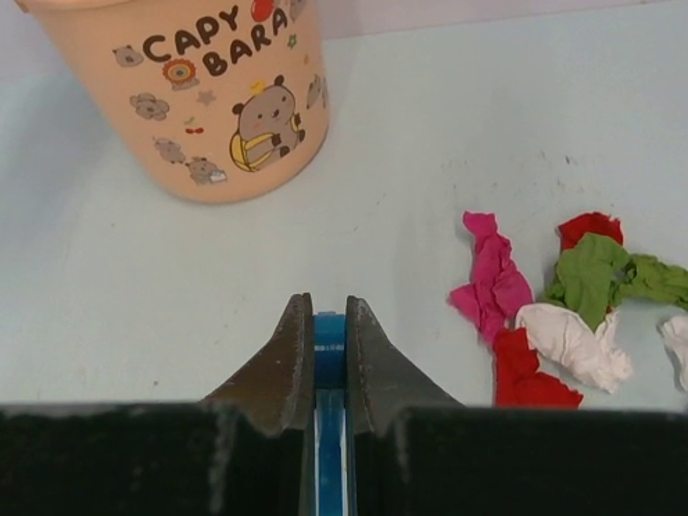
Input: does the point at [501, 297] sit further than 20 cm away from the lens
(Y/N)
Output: Y.
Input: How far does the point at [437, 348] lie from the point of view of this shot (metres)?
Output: Roughly 0.408 m.
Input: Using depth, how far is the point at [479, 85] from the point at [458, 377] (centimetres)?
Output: Roughly 32.8 cm.
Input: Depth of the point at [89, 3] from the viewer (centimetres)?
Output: Roughly 33.8 cm.
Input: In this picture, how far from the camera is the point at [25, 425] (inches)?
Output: Roughly 1.4 in.
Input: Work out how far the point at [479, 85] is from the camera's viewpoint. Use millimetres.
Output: Roughly 570 mm.
